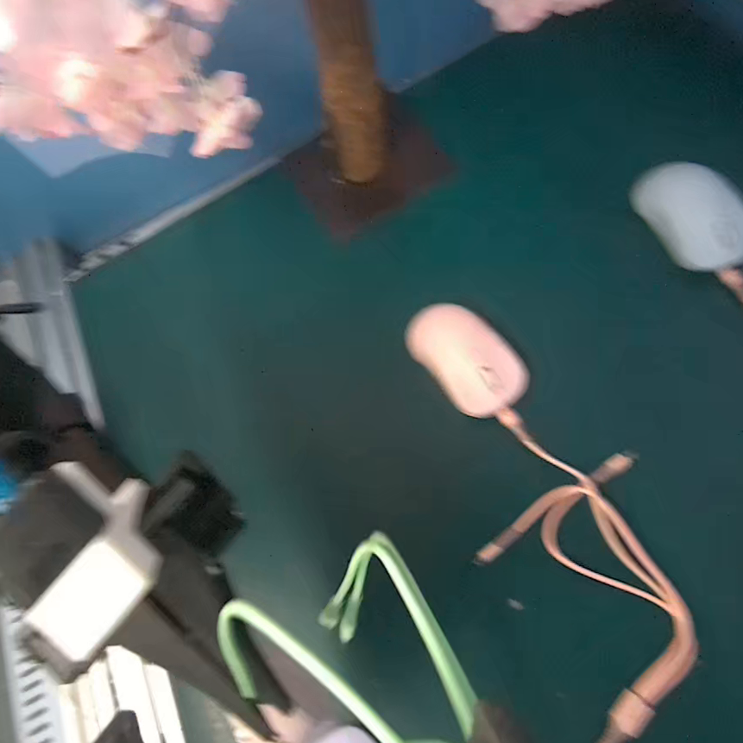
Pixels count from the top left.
Based on the photo, the length of the pale white wireless mouse @ 705,225 is estimated at 10.5 cm.
The pale white wireless mouse @ 705,225 has a depth from the camera of 47.1 cm.
